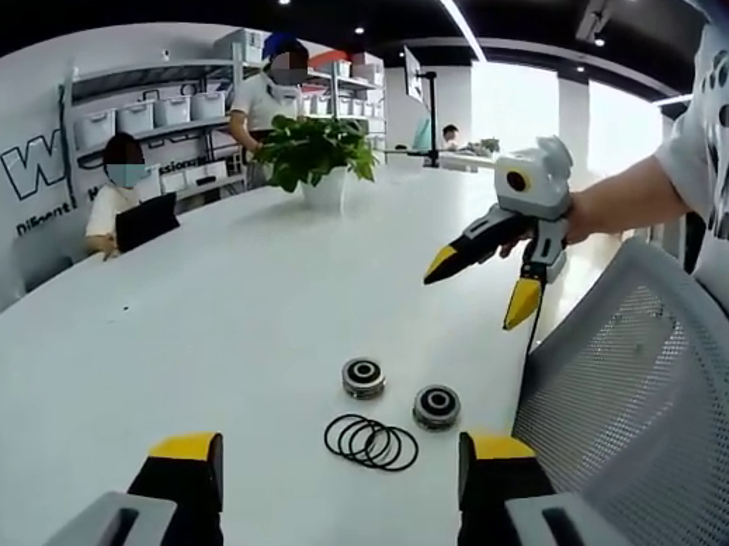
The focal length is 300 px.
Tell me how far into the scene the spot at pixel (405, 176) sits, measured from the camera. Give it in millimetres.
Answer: about 1468 millimetres
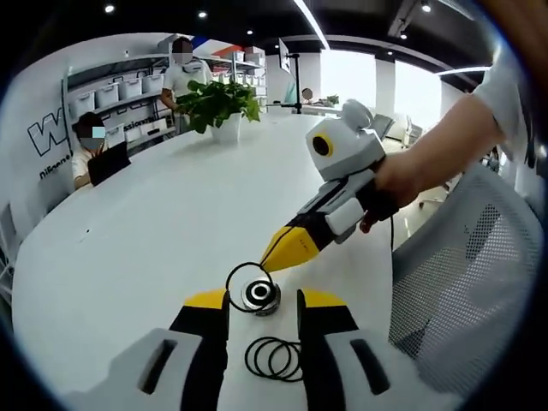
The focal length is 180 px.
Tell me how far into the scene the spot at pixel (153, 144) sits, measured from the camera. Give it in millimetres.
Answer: about 2061 millimetres
